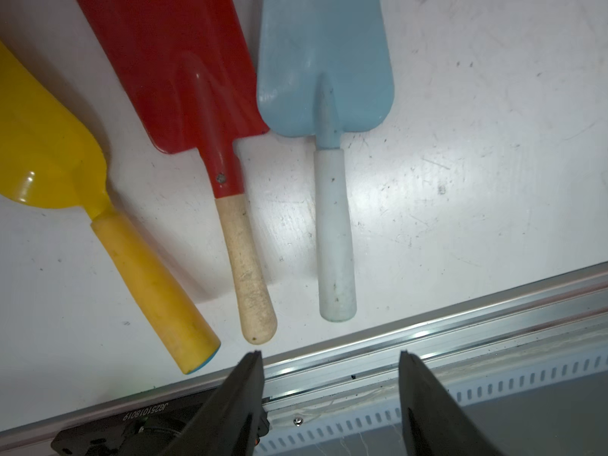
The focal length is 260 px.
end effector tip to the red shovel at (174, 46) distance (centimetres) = 15.3
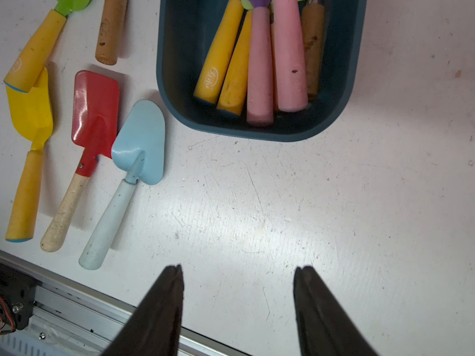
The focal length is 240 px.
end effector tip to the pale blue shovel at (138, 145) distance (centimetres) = 23.8
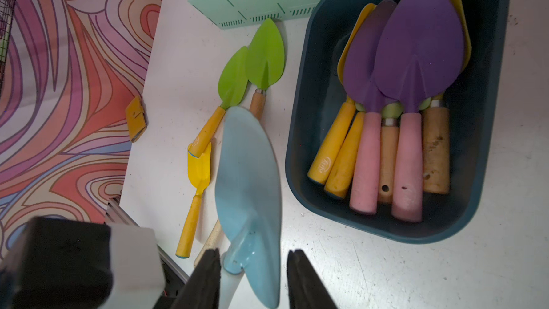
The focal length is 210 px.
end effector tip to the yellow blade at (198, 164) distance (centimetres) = 34.2
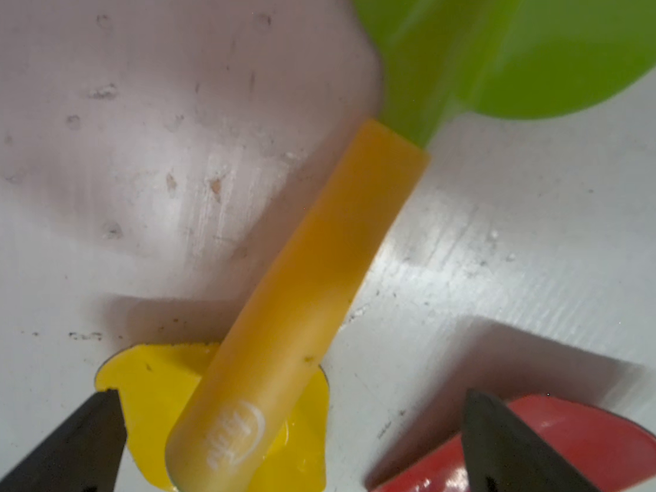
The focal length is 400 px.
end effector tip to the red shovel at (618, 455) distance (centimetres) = 11.1
